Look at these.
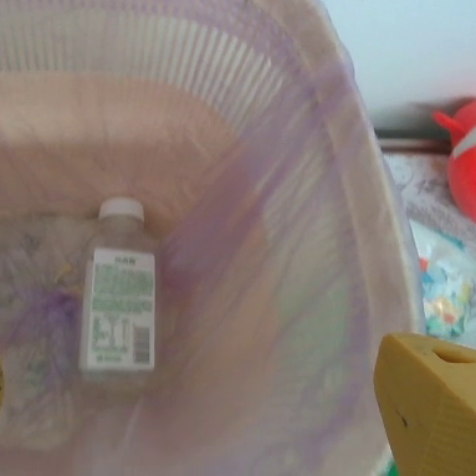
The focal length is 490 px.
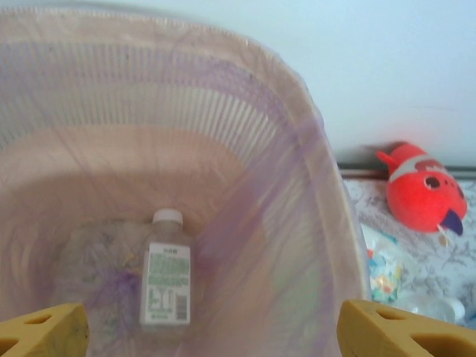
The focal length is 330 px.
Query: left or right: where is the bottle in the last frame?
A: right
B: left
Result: B
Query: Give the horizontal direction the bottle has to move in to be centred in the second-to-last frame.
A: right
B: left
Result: A
